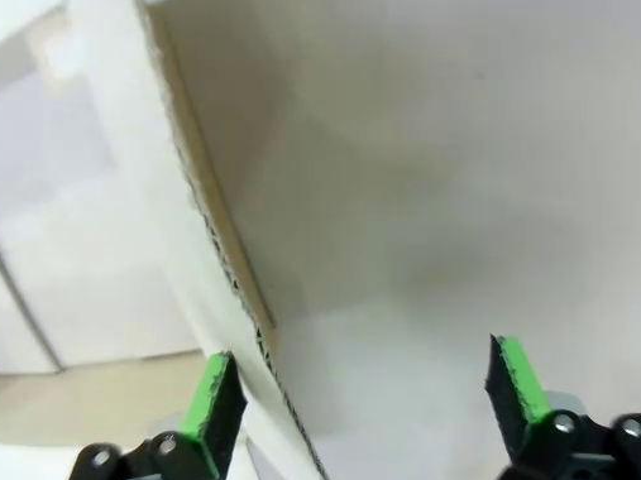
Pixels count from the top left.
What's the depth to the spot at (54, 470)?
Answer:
12 inches
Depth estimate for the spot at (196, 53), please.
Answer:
11 inches
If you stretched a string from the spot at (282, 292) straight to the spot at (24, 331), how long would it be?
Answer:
10 inches
